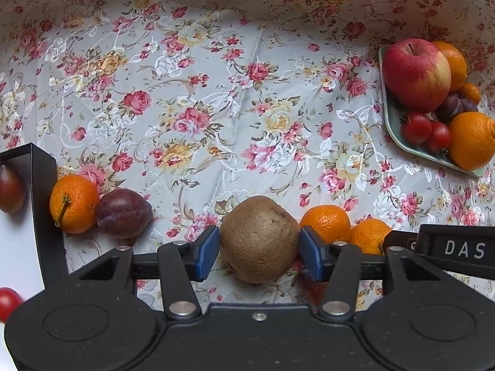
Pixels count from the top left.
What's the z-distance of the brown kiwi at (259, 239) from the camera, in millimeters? 139 mm
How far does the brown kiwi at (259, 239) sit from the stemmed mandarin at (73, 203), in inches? 5 in
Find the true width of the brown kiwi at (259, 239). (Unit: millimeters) 48 mm
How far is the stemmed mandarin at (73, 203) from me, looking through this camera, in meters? 0.14 m
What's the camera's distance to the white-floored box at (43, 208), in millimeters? 133 mm
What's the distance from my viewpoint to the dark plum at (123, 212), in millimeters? 149 mm
